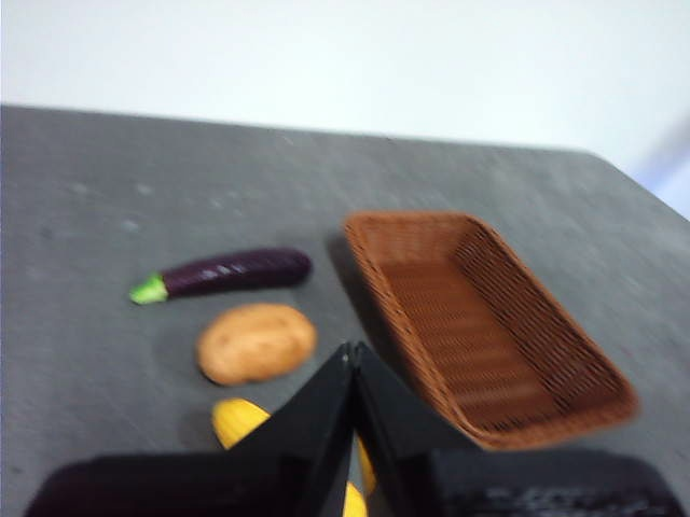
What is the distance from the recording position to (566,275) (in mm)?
672

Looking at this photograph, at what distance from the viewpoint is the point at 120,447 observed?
1.106 feet

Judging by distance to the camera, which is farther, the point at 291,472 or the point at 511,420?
the point at 511,420

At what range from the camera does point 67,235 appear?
1.571 ft

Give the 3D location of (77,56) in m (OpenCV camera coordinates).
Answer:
(-0.348, -0.256, 0.620)

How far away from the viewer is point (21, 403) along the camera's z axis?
0.342m

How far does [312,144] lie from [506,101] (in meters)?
0.396

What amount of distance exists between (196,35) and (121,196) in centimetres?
25.7

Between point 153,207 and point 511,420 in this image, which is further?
point 153,207

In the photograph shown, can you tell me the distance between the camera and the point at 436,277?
22.83 inches

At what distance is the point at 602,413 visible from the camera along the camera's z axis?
41.3cm

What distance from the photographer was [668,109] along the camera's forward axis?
3.614 ft

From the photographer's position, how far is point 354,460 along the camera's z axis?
37.8cm

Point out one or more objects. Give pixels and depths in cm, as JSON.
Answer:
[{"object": "yellow corn", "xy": [240, 420], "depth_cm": 34.0}, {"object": "dark-purple eggplant", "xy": [220, 274], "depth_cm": 45.5}, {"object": "wicker basket", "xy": [485, 323], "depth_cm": 53.6}, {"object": "orange-brown potato", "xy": [257, 341], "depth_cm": 37.6}]

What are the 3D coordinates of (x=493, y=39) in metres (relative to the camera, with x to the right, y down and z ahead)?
(0.233, -0.366, 0.817)

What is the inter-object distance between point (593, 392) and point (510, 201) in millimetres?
416

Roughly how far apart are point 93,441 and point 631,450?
0.457m

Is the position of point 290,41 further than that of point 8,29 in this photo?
Yes
